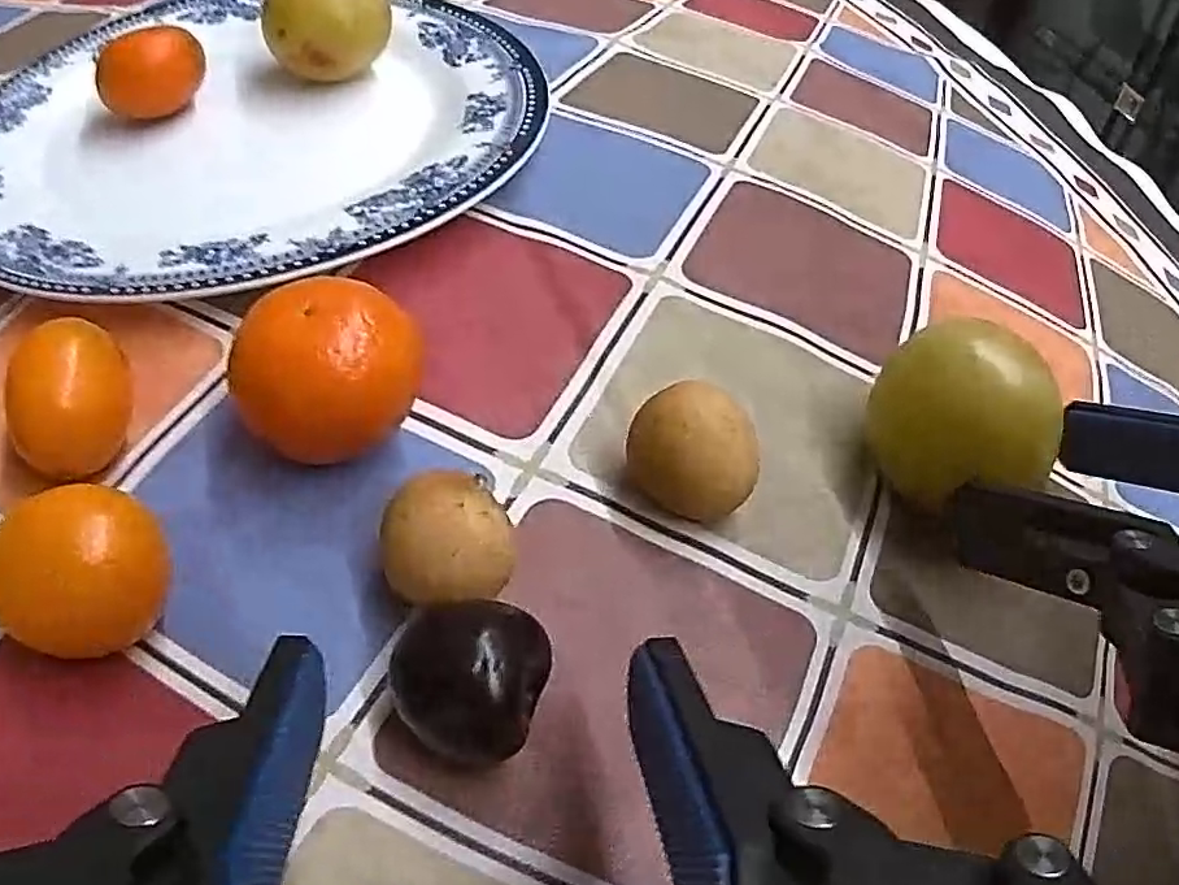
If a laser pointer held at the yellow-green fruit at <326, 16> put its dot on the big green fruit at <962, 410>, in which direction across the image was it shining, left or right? right
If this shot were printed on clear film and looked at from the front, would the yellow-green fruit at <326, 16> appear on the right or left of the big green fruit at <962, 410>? left
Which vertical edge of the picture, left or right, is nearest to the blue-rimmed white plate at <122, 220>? left
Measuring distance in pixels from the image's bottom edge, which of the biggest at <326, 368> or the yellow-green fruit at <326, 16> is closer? the biggest
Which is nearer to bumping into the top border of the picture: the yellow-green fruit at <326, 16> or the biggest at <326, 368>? the yellow-green fruit
